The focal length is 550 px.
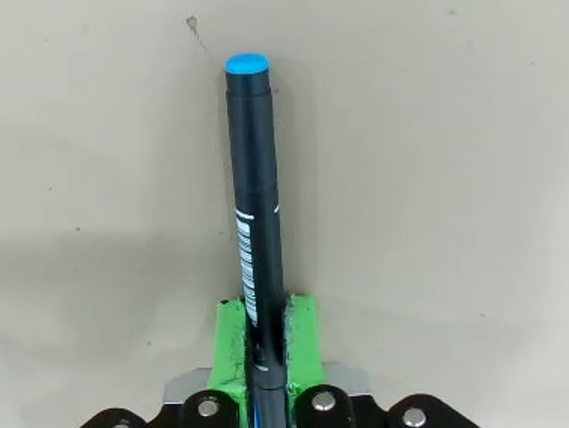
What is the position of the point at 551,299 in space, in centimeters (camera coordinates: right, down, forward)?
(8.0, 2.5, 14.9)

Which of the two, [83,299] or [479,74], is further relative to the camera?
[83,299]

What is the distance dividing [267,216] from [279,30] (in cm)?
4.2

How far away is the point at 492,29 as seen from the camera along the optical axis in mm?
108

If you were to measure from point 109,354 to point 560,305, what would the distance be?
142 mm

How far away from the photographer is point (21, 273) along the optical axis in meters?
0.15

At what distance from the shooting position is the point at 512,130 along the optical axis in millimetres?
121

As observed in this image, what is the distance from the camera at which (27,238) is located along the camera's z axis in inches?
5.56

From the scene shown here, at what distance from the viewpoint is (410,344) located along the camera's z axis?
6.26 inches

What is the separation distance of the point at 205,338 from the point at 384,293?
0.06 meters

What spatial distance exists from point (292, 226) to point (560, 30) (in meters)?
0.08

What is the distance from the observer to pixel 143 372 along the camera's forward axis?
16.9 cm

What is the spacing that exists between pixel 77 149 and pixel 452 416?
103mm

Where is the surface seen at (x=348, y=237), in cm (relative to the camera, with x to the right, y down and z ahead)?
(1.6, 0.6, 13.8)

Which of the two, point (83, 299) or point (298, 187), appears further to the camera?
point (83, 299)

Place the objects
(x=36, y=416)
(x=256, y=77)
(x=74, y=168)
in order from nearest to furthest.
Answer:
(x=256, y=77) → (x=74, y=168) → (x=36, y=416)

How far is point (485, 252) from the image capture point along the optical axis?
0.14 m

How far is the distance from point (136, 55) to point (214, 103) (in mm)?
21

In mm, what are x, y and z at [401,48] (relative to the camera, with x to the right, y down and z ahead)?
(25, -35, 112)

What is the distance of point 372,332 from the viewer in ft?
0.51

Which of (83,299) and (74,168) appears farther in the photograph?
(83,299)

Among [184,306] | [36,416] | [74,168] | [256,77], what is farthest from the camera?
[36,416]

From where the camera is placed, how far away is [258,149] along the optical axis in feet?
0.38
